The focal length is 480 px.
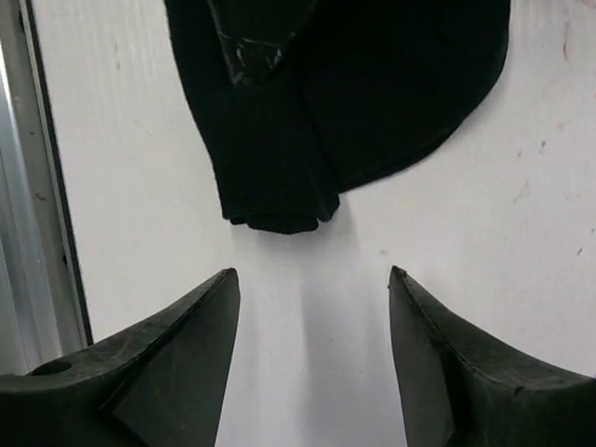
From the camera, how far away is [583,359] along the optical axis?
19.4 centimetres

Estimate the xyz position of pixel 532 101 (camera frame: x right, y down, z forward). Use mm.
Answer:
(93, -49, 183)

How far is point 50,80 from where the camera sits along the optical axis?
8.28 inches

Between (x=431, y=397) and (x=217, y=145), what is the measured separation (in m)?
0.126

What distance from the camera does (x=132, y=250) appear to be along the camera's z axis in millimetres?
217

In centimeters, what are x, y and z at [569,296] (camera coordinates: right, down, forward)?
(11.4, 3.0, 19.1)

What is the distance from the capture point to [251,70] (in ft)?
0.573

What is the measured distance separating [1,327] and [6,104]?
10.2cm

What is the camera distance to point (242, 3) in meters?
0.159

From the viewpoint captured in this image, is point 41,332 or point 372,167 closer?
point 372,167

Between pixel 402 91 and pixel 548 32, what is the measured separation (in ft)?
0.200

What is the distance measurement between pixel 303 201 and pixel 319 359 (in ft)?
0.251

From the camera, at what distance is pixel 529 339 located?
19.6 cm

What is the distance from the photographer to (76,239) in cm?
22.0

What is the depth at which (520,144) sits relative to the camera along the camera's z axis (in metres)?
0.186

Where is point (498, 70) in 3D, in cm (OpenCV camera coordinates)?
(7.8, -6.0, 18.0)

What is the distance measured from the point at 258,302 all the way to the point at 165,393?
4.94 inches

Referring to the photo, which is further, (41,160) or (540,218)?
(41,160)

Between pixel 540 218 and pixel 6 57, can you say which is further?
pixel 6 57

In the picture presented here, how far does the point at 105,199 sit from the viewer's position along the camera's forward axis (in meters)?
0.215

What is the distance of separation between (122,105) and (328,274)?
0.114 meters
